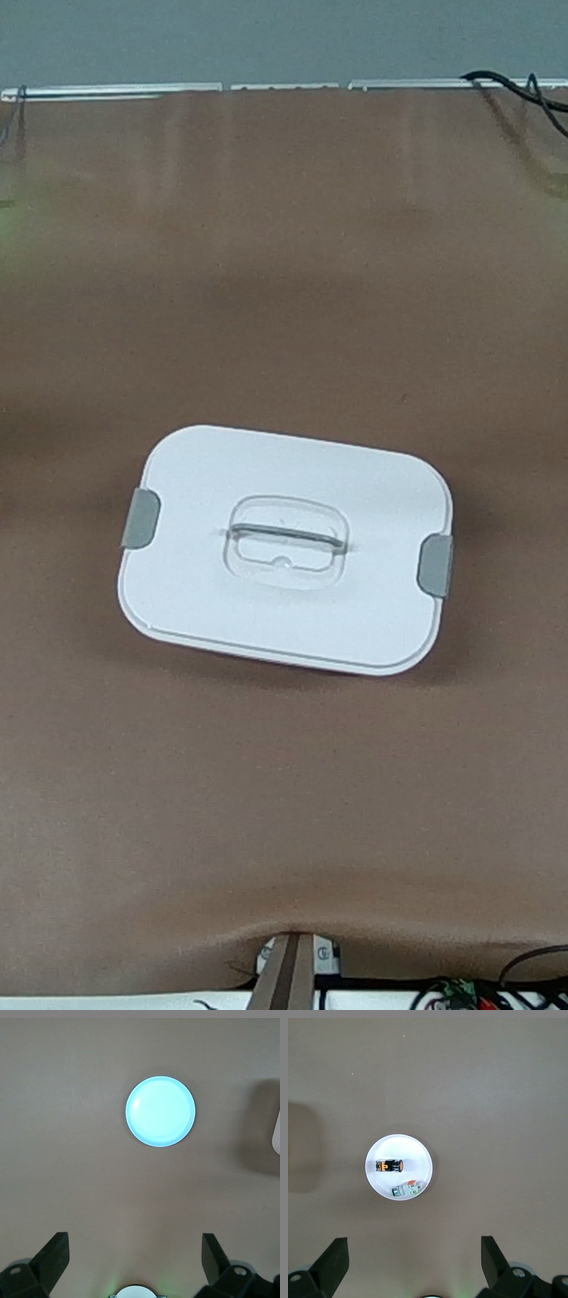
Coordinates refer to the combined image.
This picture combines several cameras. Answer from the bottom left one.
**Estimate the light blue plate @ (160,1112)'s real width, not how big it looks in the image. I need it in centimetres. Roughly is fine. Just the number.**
19

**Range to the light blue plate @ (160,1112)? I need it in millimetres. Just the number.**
614

